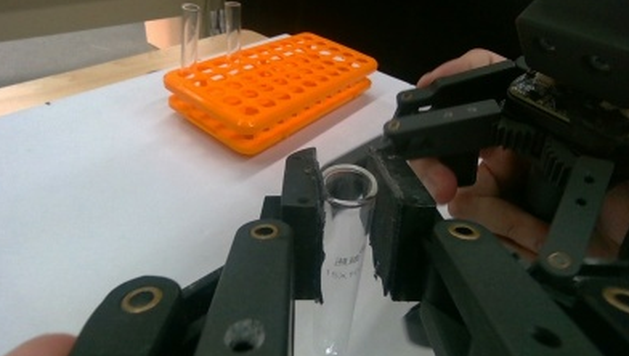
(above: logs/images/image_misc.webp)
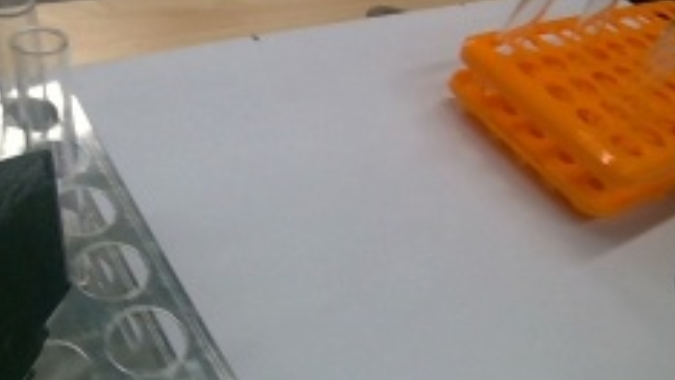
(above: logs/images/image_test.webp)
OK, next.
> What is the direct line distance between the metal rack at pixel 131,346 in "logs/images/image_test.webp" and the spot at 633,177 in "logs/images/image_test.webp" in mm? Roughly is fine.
259
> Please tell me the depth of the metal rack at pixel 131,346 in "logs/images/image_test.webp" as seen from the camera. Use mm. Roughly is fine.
152
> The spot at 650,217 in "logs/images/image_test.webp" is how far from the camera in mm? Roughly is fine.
368
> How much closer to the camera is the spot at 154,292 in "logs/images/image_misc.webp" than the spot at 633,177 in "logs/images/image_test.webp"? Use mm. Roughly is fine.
255
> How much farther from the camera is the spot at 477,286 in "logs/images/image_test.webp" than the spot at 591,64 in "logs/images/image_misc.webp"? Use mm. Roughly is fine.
183
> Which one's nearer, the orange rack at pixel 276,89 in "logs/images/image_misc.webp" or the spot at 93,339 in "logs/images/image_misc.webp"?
spot at 93,339 in "logs/images/image_misc.webp"
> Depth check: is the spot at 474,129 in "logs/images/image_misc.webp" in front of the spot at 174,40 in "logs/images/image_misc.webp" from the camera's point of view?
Yes.
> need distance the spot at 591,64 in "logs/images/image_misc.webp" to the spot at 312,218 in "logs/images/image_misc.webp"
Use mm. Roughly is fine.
105
